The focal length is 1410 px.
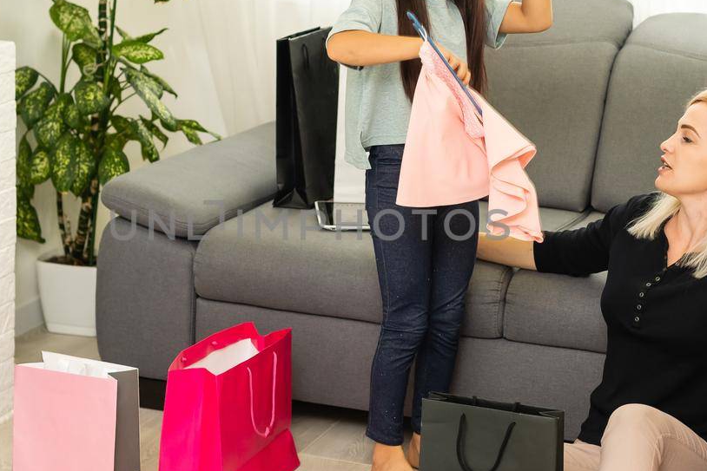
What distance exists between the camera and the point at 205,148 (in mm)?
3513

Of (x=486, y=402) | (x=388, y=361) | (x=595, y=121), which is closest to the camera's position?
(x=486, y=402)

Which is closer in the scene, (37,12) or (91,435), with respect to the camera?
(91,435)

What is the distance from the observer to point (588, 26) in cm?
346

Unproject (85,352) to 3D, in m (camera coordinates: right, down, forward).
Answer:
(-0.69, 0.30, 3.63)

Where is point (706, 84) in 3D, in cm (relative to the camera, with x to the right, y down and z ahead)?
(81, -35, 327)

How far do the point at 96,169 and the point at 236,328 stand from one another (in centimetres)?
93

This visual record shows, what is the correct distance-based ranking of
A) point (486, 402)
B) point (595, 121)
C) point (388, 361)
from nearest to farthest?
point (486, 402), point (388, 361), point (595, 121)

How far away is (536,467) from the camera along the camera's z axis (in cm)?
237

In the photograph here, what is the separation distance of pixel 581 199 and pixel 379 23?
94 centimetres

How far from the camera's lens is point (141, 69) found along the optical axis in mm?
3607

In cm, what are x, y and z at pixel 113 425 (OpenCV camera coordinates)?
(-44, 35, 261)

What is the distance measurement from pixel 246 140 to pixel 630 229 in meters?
1.30

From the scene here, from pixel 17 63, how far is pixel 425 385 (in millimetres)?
1532

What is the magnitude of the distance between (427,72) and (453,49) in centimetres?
15

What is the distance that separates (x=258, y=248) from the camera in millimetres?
3077

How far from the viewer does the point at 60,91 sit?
12.3 feet

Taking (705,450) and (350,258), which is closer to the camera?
(705,450)

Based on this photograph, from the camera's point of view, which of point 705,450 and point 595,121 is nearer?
point 705,450

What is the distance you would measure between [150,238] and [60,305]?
2.29ft

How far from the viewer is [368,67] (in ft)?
8.81

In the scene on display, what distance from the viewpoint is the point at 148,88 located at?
353cm

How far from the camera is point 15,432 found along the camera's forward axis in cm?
269
